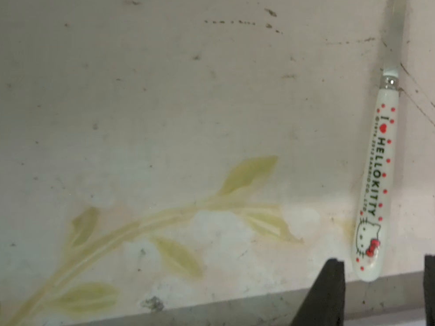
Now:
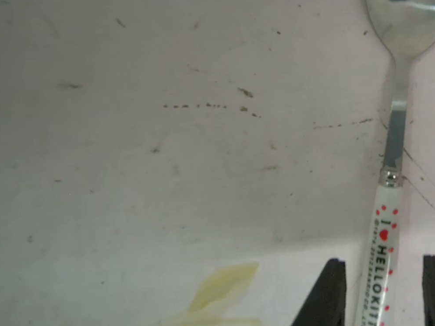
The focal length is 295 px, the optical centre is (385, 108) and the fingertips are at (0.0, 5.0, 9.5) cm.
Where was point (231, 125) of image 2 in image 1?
[258, 39]
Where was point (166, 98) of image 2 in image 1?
[207, 14]
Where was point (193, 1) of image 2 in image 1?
out of view
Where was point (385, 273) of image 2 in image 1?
[383, 161]
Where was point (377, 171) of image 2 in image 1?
[378, 81]
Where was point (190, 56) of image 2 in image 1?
out of view
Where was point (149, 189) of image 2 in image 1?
[190, 90]
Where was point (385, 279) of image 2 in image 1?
[383, 166]
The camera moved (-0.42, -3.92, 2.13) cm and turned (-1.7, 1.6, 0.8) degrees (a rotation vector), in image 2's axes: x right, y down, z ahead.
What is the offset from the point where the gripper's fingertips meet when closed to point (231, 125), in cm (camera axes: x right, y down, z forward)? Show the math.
Same point in image 1: (258, 39)
Lens distortion: small
With the camera's turn undone = (258, 39) rotated by (1.7, -1.6, -0.8) degrees = (246, 31)
Shift in y = 31 - 125 = -94 px
Pixels from centre = 31 - 108 = -77 px
Depth = (focal length · move down - pixels from centre · move ahead) / shift = (295 · (-3.92) - (-77) · 2.13) / (-94) = (-1156.4 - (-164.01)) / (-94) = -992.39 / (-94) = 10.6 cm
Right of the camera = (x - centre x) · depth / focal length = (231 - 385) · 10.6 / 295 = -5.5 cm
Down from the camera = (y - centre y) · depth / focal length = (125 - 108) · 10.6 / 295 = 0.6 cm
Offset = (right, down, depth) - fingertips = (-5.5, 0.6, 10.6) - (0.0, 5.0, 9.5) = (-5.5, -4.4, 1.1) cm
Between the fingers? no
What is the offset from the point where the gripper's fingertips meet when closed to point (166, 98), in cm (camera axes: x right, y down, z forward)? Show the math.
Same point in image 1: (207, 14)
Lens distortion: small
With the camera's turn undone = (207, 14) rotated by (1.7, -1.6, -0.8) degrees = (192, 5)
Shift in y = 5 - 98 = -93 px
Pixels from centre = 5 - 108 = -103 px
Depth = (focal length · move down - pixels from centre · move ahead) / shift = (295 · (-3.92) - (-103) · 2.13) / (-93) = (-1156.4 - (-219.39)) / (-93) = -937.01 / (-93) = 10.1 cm
Right of the camera = (x - centre x) · depth / focal length = (166 - 385) · 10.1 / 295 = -7.5 cm
Down from the camera = (y - centre y) · depth / focal length = (98 - 108) · 10.1 / 295 = -0.3 cm
Offset = (right, down, depth) - fingertips = (-7.5, -0.3, 10.1) - (0.0, 5.0, 9.5) = (-7.5, -5.3, 0.6) cm
Between the fingers? no
